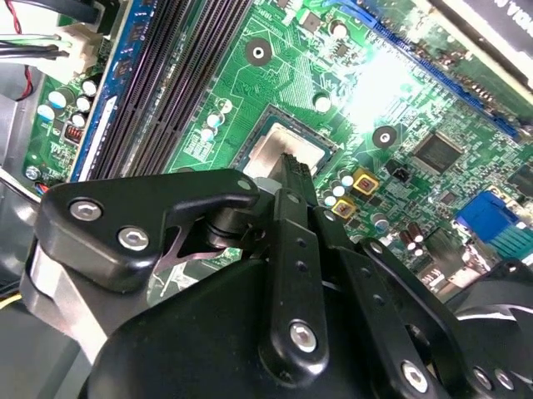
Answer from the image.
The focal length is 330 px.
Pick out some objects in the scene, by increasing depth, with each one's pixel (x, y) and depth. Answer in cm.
- green expansion card: [415, 22], 9.0 cm
- blue RAM module: [130, 38], 12.4 cm
- white plastic power connector: [84, 45], 13.1 cm
- green expansion card: [389, 148], 17.1 cm
- green motherboard: [49, 153], 17.6 cm

